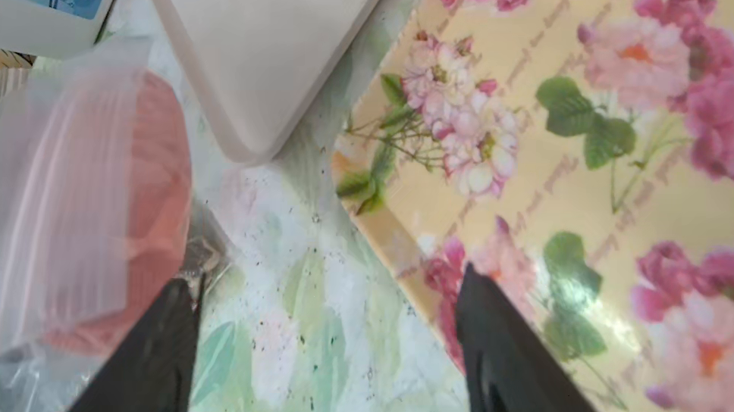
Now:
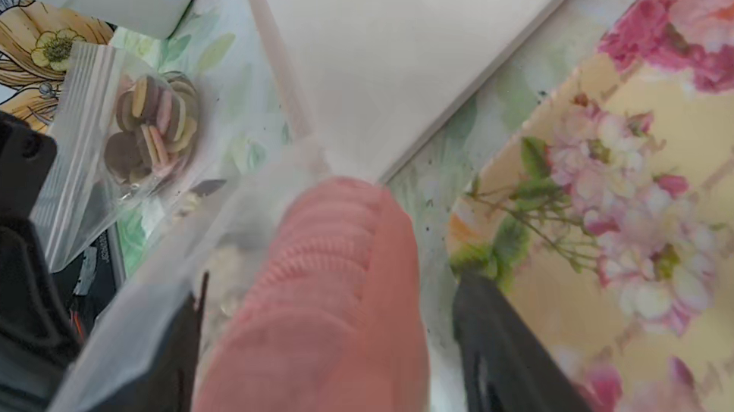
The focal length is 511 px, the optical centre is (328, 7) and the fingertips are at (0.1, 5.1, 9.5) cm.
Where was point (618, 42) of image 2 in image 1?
out of view
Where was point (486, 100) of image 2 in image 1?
[357, 54]
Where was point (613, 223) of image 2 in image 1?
[452, 127]
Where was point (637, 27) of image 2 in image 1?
out of view
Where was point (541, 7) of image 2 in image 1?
out of view
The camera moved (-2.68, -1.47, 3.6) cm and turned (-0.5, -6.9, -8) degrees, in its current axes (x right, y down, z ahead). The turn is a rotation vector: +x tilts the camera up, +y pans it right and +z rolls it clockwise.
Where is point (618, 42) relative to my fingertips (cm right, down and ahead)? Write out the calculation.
Match in image 1: out of view, so can't triangulate
Depth by eye ~ 18.9 cm
Right of the camera = (x - centre x) * depth / focal length = (618 - 328) * 18.9 / 511 = 10.7 cm
Down from the camera = (y - centre y) * depth / focal length = (42 - 7) * 18.9 / 511 = 1.3 cm
From the fingertips = (right, down, depth) - fingertips = (10.7, 1.3, 18.9) - (0.1, 5.1, 9.5) = (10.6, -3.8, 9.4) cm
If I closed now, would that point be between the fingertips? no
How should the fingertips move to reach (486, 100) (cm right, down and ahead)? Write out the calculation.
Match in image 1: (357, 54)
Lens distortion: small
Corrected for the turn = (357, 54) rotated by (0.5, 6.9, 8) degrees = (413, 58)
Shift in x = 413 - 486 = -73 px
Pixels from centre = 413 - 328 = 85 px
Depth = (focal length * move right - pixels from centre * move ahead) / shift = (511 * (-2.68) - 85 * 3.6) / (-73) = (-1369.48 - 306) / (-73) = -1675.48 / (-73) = 23.0 cm
Right of the camera ~ 7.1 cm
Down from the camera ~ 3.9 cm
From the fingertips = (right, down, depth) - fingertips = (7.1, 3.9, 23.0) - (0.1, 5.1, 9.5) = (7.0, -1.2, 13.5) cm
If I closed now, would that point be between the fingertips? no
